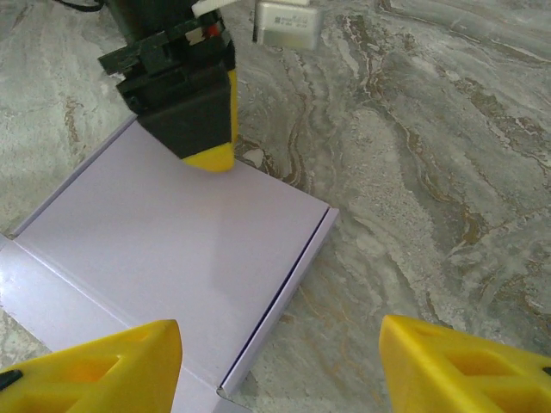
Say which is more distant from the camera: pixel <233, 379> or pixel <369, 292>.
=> pixel <369, 292>
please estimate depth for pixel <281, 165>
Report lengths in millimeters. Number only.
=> 315
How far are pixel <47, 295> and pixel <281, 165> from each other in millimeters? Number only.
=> 209
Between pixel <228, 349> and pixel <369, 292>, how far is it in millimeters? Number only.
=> 115
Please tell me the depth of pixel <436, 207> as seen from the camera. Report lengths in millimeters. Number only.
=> 287
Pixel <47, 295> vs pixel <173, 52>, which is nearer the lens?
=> pixel <173, 52>
